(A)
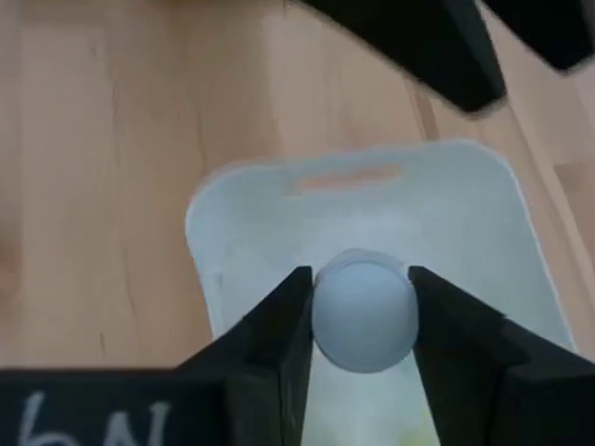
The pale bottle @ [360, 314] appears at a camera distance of 3.6 inches.
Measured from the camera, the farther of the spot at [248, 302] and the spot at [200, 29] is the spot at [200, 29].
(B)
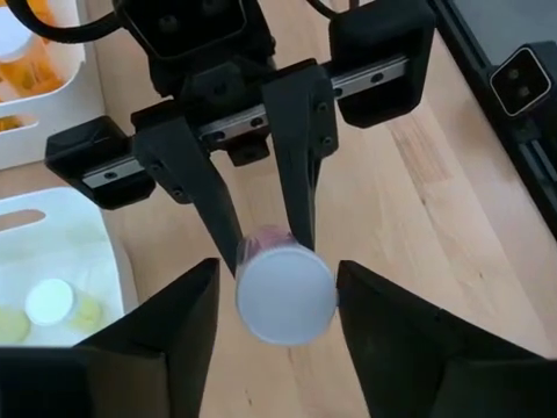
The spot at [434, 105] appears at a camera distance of 14.2 inches.
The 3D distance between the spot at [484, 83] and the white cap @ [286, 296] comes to 13.8 inches.
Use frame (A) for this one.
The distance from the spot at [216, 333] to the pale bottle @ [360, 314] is 5.2 inches.
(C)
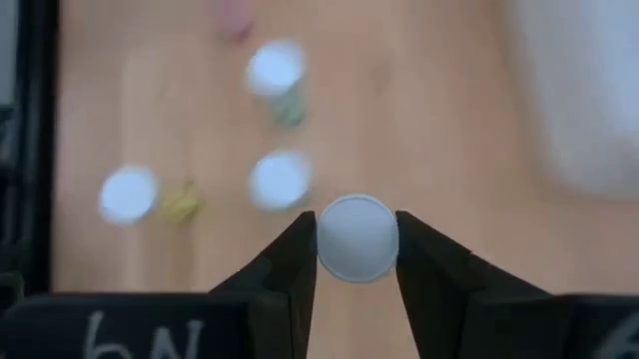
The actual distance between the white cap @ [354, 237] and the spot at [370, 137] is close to 5.1 inches.
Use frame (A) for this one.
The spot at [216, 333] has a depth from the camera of 8.1 inches.
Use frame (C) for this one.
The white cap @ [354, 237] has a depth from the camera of 3.9 inches.
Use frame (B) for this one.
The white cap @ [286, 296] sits 3.8 inches from the camera.
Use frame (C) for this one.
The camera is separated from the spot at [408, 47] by 9.0 inches.
